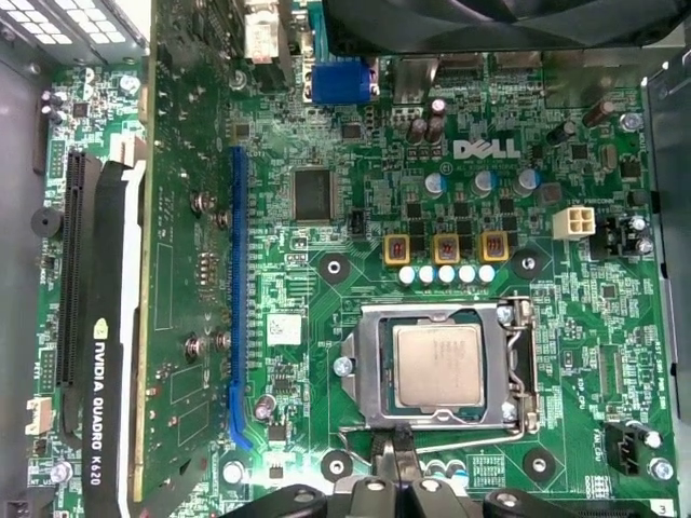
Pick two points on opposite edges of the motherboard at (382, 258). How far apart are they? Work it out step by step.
Physical size: about 24.2 cm
Edges: (41, 260), (657, 257)
Size in the image = sqrt((657 - 41)^2 + (260 - 257)^2) = 616 px
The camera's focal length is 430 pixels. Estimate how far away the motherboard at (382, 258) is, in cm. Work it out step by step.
Distance = focal length * physical size / size in the image = 430 * 24.2 / 616 = 16.9 cm
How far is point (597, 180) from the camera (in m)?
0.17
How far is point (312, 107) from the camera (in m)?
0.17
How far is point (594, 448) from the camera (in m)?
0.16
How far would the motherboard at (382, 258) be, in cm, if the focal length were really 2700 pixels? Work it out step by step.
Distance = focal length * physical size / size in the image = 2700 * 24.2 / 616 = 106.1 cm
